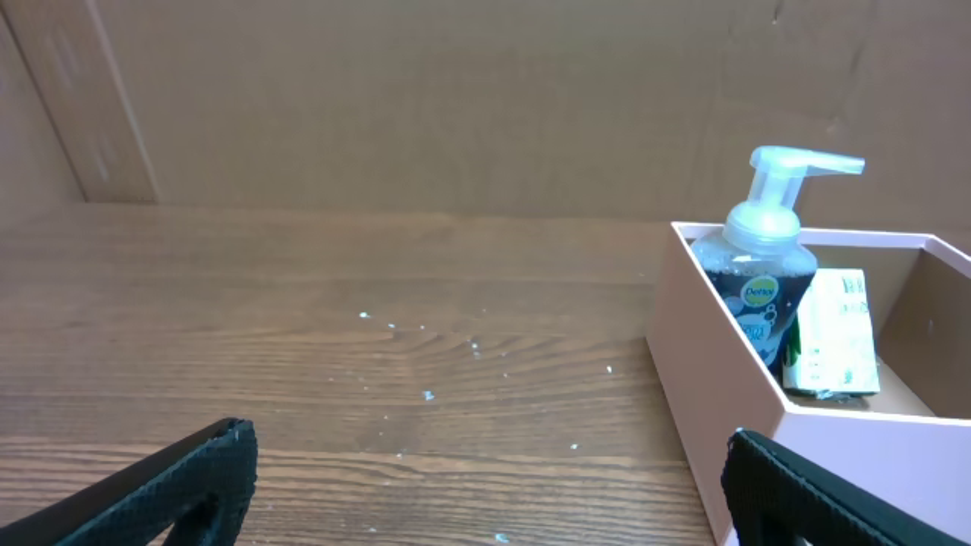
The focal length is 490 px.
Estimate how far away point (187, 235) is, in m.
0.551
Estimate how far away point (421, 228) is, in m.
0.582
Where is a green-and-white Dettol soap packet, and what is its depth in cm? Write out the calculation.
Pixel: (830, 355)
Edges: (826, 268), (831, 393)
Size in the image = √((831 - 826)² + (393 - 268)²) = 125 px
Real size ≈ 8.6 cm
Depth = focal length · real size / size in the image = 490 · 8.6 / 125 = 33.7 cm
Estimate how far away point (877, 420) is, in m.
0.192
